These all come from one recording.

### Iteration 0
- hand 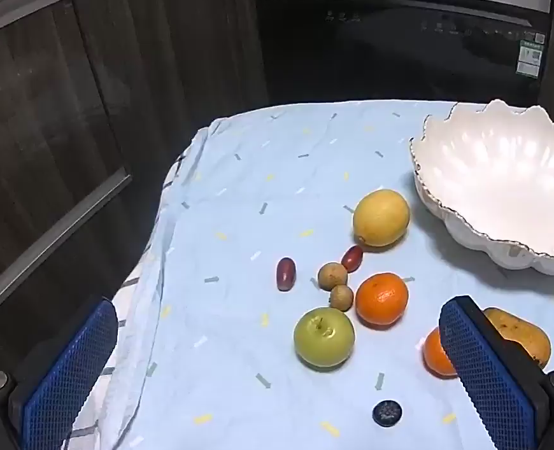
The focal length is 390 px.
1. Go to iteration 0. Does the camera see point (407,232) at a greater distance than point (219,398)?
yes

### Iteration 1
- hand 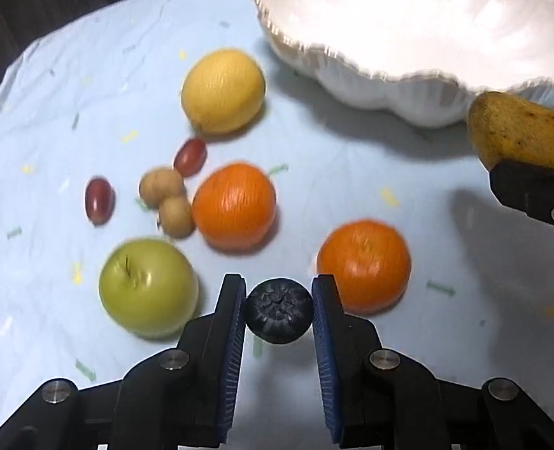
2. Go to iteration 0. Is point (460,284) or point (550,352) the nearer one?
point (550,352)

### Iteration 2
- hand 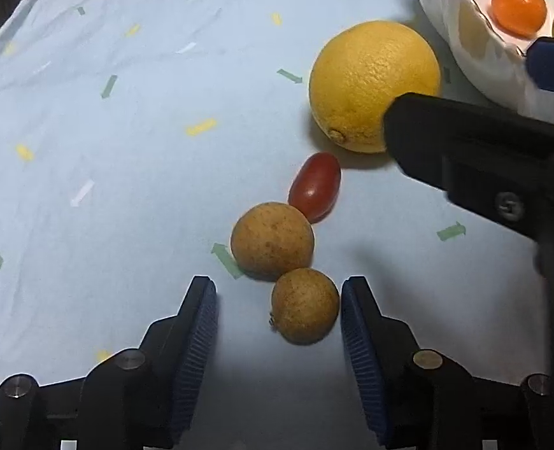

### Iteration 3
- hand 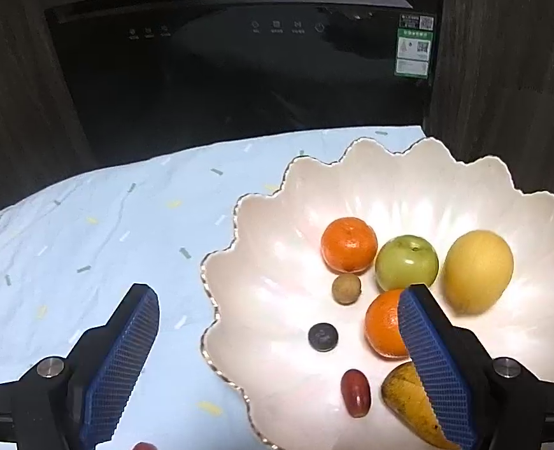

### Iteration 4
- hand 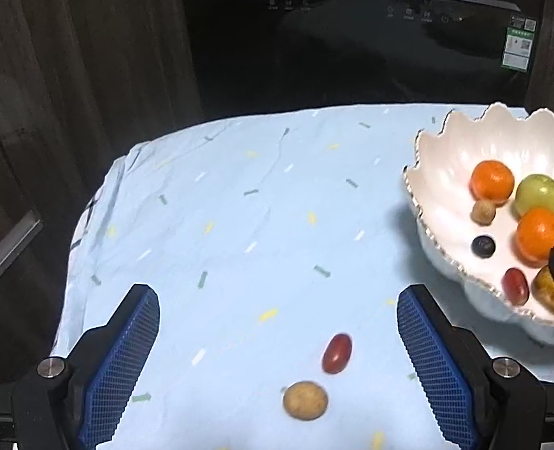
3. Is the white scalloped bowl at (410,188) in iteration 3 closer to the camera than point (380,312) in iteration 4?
no

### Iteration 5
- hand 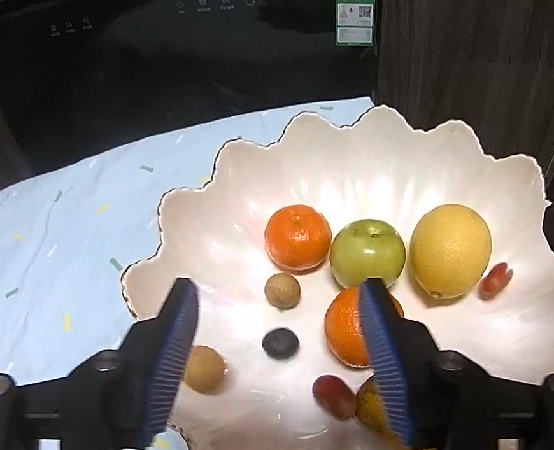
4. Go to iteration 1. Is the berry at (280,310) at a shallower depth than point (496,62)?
yes
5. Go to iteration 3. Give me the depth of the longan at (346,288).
28.6 centimeters
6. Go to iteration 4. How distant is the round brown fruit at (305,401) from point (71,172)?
48.3 centimeters
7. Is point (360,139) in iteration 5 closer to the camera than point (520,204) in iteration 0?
yes
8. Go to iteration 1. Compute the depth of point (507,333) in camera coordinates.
16.9 centimeters
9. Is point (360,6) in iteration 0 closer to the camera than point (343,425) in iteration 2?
no
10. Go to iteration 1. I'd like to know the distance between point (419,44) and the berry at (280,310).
29.0 centimeters
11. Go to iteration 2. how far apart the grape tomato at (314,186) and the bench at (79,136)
11.6 centimeters
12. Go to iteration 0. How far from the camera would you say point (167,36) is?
62.3 centimeters
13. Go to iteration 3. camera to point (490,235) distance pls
25.6 centimeters
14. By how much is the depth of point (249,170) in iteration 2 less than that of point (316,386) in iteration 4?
7.1 centimeters
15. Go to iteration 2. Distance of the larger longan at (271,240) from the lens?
12.2 centimeters
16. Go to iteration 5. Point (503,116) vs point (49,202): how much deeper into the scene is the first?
12.7 centimeters
